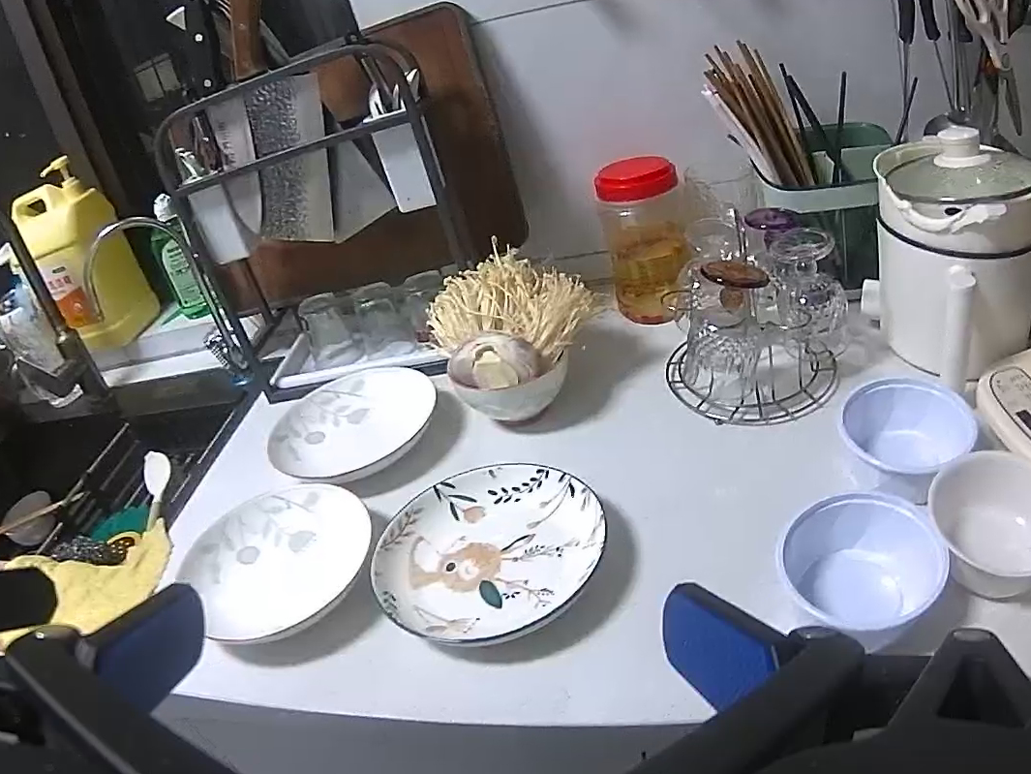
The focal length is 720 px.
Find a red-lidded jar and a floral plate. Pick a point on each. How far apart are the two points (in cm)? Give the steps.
Red-lidded jar: pixel (635, 192), depth ≈ 70.7 cm
Floral plate: pixel (484, 555), depth ≈ 55.2 cm
Offset across the image ≈ 38.4 cm
Depth offset = 70.7 - 55.2 = 15.5 cm
Total distance = sqrt(offset across the image^2 + depth offset^2) = sqrt(38.4^2 + 15.5^2) = 41.4 cm
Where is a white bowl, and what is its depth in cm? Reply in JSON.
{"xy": [904, 428], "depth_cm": 51.2}
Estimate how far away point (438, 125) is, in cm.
75.5
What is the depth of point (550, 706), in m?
0.43
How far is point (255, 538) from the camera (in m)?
0.65
